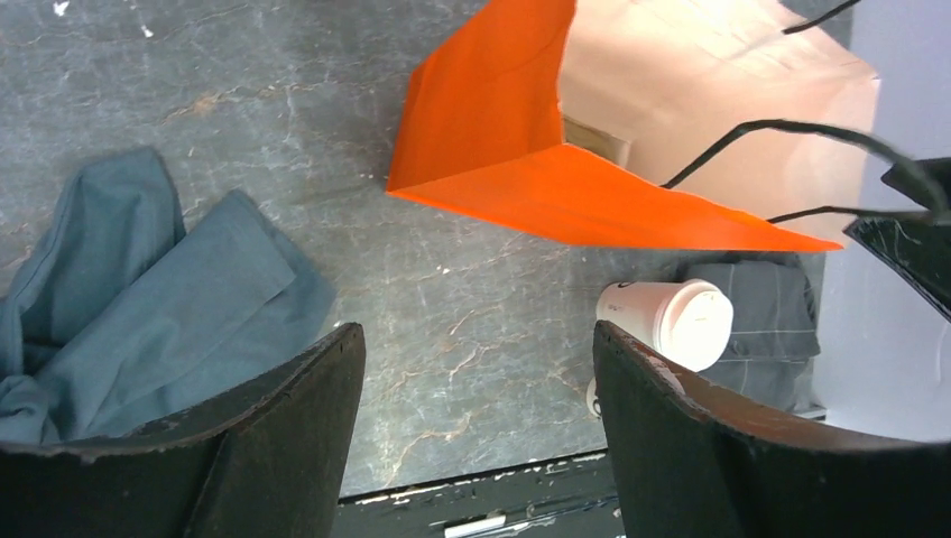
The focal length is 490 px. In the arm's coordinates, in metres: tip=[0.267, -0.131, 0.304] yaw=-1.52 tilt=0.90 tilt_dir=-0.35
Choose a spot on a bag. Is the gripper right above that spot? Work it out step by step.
Bag: at (625, 81)
Going straight down, the gripper lands at: (327, 269)
Gap right in the picture ≈ 0.197 m
Gap up in the picture ≈ 0.143 m
Picture right, in the arm's axes = (cos(yaw), sin(yaw)) = (cos(-1.52), sin(-1.52)) = (0.051, -0.999)
Picture up, in the arm's axes = (-sin(yaw), cos(yaw)) = (0.999, 0.051)
Move = gap right · picture right + gap up · picture up = 0.197 · (0.051, -0.999) + 0.143 · (0.999, 0.051) = (0.153, -0.190) m
Target = tip + move = (0.267, -0.131) + (0.153, -0.190) = (0.420, -0.321) m
Length of the move = √(0.153² + (-0.190)²) = 0.244 m
Lined up (within 0.02 m)? 0.244 ≥ 0.02, so no
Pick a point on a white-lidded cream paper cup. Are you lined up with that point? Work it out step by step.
White-lidded cream paper cup: at (672, 314)
Going straight down, the gripper lands at: (327, 269)
Gap right in the picture ≈ 0.287 m
Gap up in the picture ≈ -0.045 m
Picture right, in the arm's axes = (cos(yaw), sin(yaw)) = (cos(-1.52), sin(-1.52)) = (0.051, -0.999)
Picture up, in the arm's axes = (-sin(yaw), cos(yaw)) = (0.999, 0.051)
Move = gap right · picture right + gap up · picture up = 0.287 · (0.051, -0.999) + (-0.045) · (0.999, 0.051) = (-0.030, -0.289) m
Target = tip + move = (0.267, -0.131) + (-0.030, -0.289) = (0.237, -0.420) m
Length of the move = √((-0.030)² + (-0.289)²) = 0.291 m
Lined up (within 0.02 m)? 0.291 ≥ 0.02, so no
